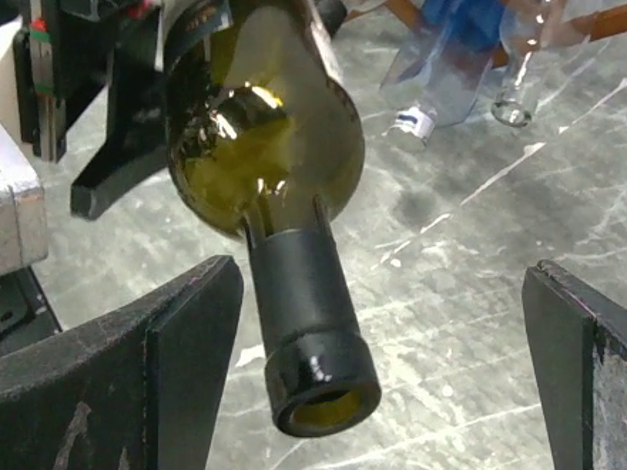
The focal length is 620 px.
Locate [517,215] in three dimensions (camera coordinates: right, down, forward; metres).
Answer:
(0.177, -0.016, 0.518)

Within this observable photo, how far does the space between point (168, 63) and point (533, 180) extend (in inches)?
14.79

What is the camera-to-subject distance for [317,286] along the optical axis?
170mm

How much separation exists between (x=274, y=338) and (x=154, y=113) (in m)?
0.188

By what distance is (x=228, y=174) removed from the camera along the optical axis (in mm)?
210

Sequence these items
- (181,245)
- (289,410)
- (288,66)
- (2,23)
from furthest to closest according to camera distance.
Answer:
(181,245), (2,23), (288,66), (289,410)

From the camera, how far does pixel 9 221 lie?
0.211 m

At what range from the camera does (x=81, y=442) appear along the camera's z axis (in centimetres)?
8.4

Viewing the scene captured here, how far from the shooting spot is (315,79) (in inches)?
8.77

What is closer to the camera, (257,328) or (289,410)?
(289,410)

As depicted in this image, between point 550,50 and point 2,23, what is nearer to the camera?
point 2,23

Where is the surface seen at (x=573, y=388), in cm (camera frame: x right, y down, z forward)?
(4.4, 2.6, 10.2)

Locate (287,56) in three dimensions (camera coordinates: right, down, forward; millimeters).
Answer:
(-9, -65, 225)

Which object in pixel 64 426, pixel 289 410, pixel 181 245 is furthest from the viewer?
pixel 181 245

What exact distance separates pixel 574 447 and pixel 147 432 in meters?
0.070

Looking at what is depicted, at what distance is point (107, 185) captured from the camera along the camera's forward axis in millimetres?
283

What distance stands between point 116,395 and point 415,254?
443 mm

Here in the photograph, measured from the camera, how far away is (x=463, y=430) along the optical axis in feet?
1.508

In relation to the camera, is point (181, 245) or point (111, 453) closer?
point (111, 453)

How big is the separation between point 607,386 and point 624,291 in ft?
1.459

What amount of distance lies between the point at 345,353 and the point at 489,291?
0.368 metres

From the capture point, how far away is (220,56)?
22.7 centimetres

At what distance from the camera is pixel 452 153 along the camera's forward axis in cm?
55.3
